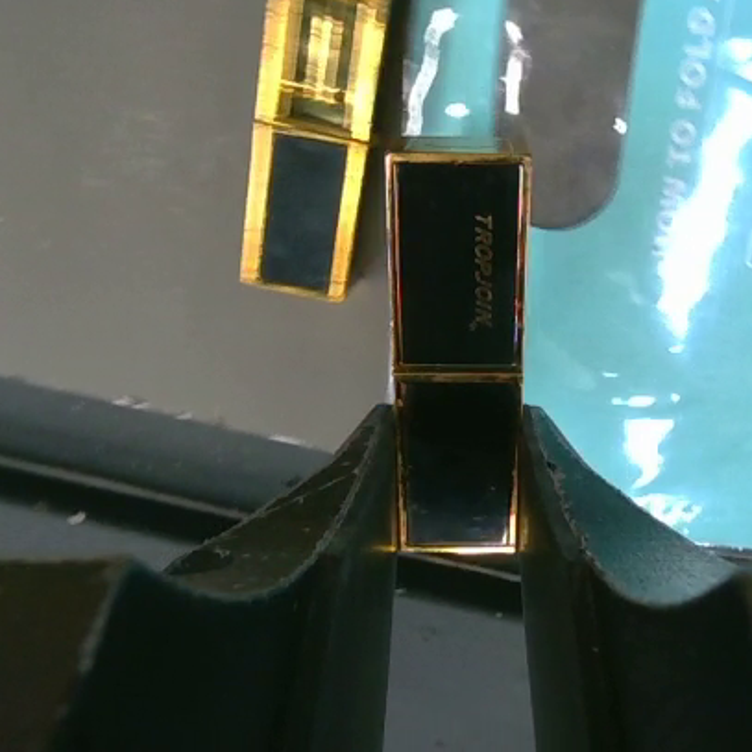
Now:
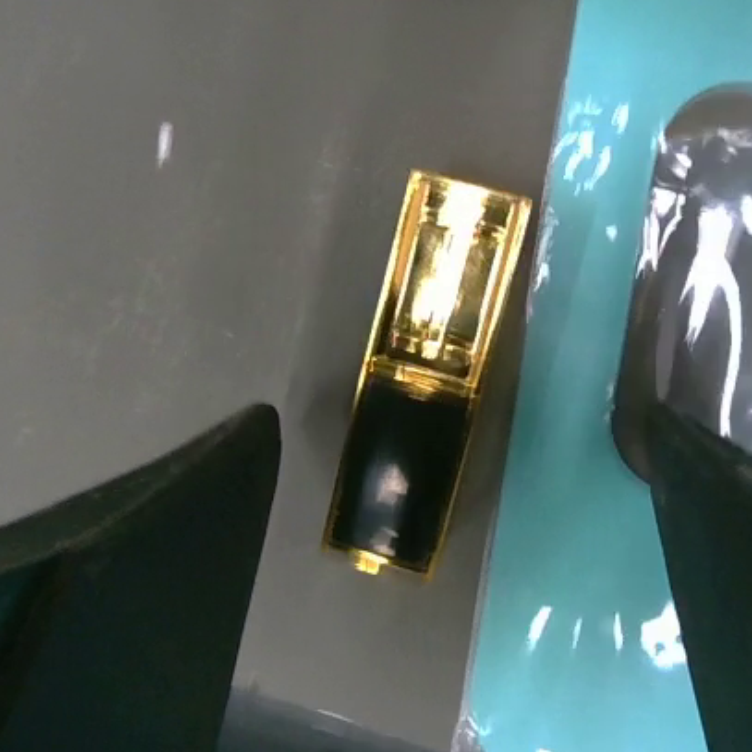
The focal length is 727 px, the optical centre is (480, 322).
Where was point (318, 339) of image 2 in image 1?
[231, 114]
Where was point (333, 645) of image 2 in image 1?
[277, 380]
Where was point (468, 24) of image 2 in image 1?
out of view
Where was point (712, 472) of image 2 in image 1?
on the gripper
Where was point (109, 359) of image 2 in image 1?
[54, 148]
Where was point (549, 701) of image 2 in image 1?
hidden
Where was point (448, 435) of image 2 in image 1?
[337, 178]
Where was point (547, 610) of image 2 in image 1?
hidden
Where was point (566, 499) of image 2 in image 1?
hidden
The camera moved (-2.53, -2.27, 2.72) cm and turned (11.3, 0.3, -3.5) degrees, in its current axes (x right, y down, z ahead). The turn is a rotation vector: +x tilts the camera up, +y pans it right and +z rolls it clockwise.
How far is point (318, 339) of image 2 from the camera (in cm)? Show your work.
Same point in image 1: (231, 114)
Lens distortion: small
Corrected for the turn = (231, 114) rotated by (-11.3, -0.3, 3.5) degrees = (245, 248)
Parallax in y = 248 - 339 = -91 px
Pixels from centre = 248 - 322 = -74 px
Depth = (focal length · move down - pixels from centre · move ahead) / parallax = (727 · (-2.27) - (-74) · 2.72) / (-91) = (-1650.29 - (-201.28)) / (-91) = -1449.01 / (-91) = 15.9 cm
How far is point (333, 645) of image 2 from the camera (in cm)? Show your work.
Same point in image 1: (277, 380)
Lens distortion: small
Corrected for the turn = (277, 380) rotated by (-11.3, -0.3, 3.5) degrees = (258, 515)
Parallax in y = 515 - 645 = -130 px
Pixels from centre = 515 - 322 = 193 px
Depth = (focal length · move down - pixels from centre · move ahead) / parallax = (727 · (-2.27) - 193 · 2.72) / (-130) = (-1650.29 - 524.96) / (-130) = -2175.25 / (-130) = 16.7 cm
